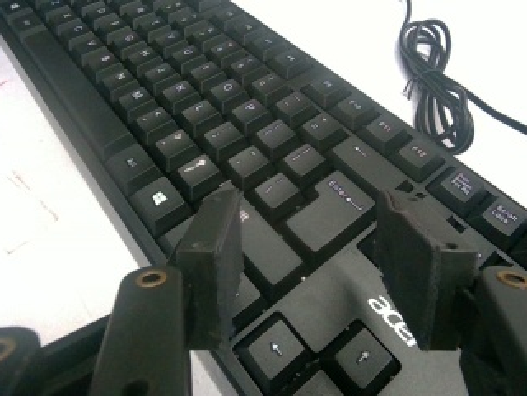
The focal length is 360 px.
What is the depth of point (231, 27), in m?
0.209
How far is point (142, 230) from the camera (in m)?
0.138
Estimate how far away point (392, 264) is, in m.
0.090
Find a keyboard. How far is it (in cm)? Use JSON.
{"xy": [196, 108], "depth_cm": 16.9}
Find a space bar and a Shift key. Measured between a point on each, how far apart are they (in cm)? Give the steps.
Space bar: at (104, 131), depth ≈ 16.4 cm
Shift key: at (335, 218), depth ≈ 13.6 cm
Gap in the image plane ≈ 10.8 cm
Depth gap = 16.4 - 13.6 = 2.8 cm
Straight-line distance = sqrt(gap in the image plane^2 + depth gap^2) = sqrt(10.8^2 + 2.8^2) = 11.2 cm
